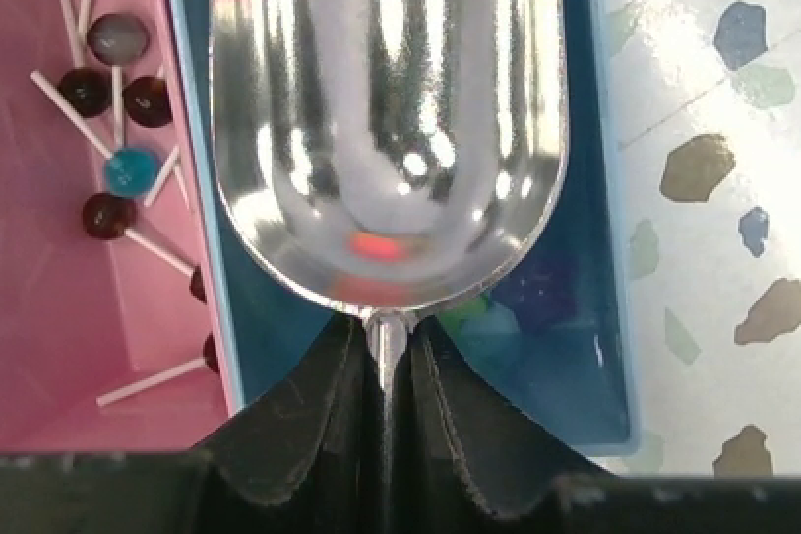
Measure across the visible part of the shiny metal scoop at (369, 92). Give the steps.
Actual span ≈ 6.0 cm
Edge pixels: (211, 92), (565, 92)
Span in pixels = 565 - 211 = 354 px
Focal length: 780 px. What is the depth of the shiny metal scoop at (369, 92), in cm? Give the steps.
Depth = focal length · actual span / span in pixels = 780 · 6.0 / 354 = 13.2 cm
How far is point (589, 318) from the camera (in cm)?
19.5
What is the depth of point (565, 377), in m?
0.174
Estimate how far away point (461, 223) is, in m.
0.130
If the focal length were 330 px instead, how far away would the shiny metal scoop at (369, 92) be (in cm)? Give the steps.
Depth = focal length · actual span / span in pixels = 330 · 6.0 / 354 = 5.6 cm
